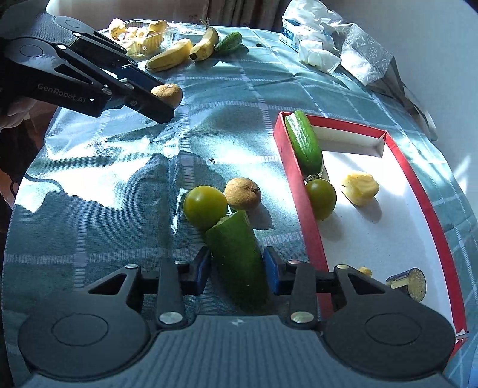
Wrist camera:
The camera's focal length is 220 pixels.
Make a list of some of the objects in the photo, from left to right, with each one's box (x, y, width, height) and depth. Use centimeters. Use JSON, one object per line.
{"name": "clear plastic container", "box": [99, 19, 78, 42], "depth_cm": 31.0}
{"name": "yellow fruit piece", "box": [109, 18, 18, 21], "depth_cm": 31.0}
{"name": "yellow fruit piece", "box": [121, 39, 22, 18], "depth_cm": 30.8}
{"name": "yellow banana", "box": [146, 38, 47, 33], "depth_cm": 30.9}
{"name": "yellow fruit piece", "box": [148, 20, 21, 13], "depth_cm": 31.1}
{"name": "yellow fruit piece", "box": [151, 84, 32, 25], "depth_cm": 16.5}
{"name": "yellow fruit piece", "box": [183, 186, 45, 44], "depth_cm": 16.0}
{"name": "yellow fruit piece", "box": [189, 27, 30, 34], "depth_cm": 31.9}
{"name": "yellow fruit piece", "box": [224, 177, 37, 34], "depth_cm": 18.1}
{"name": "red and white box", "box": [274, 112, 193, 222], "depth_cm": 21.3}
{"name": "white plastic bag", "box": [298, 40, 43, 34], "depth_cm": 39.5}
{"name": "yellow fruit piece", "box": [305, 178, 32, 43], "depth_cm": 18.3}
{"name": "yellow fruit piece", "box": [341, 171, 38, 35], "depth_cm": 20.5}
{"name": "cut eggplant piece", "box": [386, 268, 40, 34], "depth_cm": 14.4}

